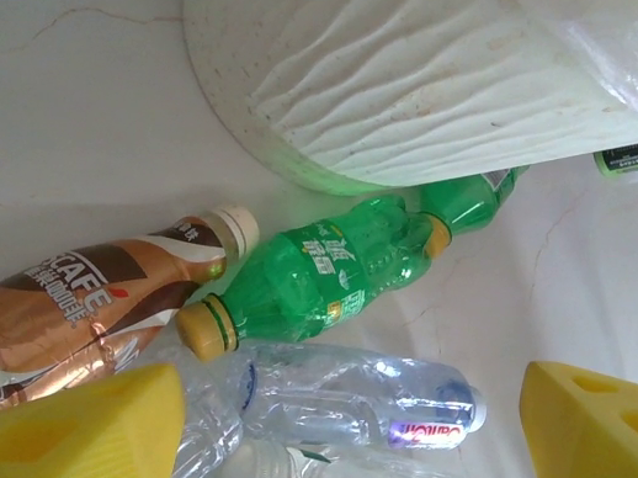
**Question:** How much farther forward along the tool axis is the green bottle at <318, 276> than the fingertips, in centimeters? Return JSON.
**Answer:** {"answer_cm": 14.6}

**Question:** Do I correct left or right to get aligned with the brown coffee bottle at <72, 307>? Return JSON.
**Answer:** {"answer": "left"}

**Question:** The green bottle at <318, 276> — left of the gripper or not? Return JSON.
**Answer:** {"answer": true}

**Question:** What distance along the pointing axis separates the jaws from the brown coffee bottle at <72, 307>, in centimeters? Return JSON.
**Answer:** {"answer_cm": 8.3}

